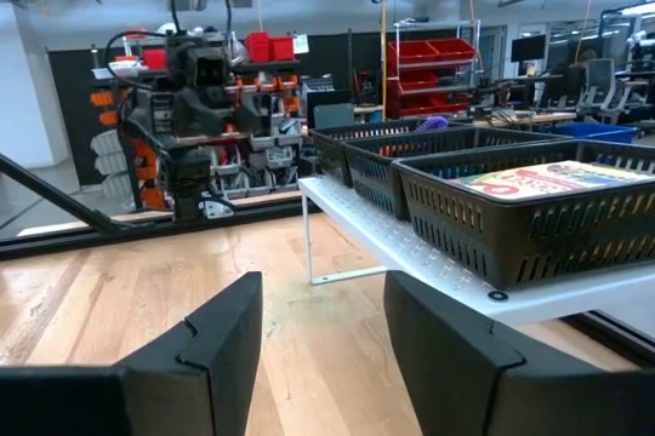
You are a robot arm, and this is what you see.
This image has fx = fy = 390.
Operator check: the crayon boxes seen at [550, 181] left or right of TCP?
Right
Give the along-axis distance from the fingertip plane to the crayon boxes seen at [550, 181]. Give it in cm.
12.0 cm
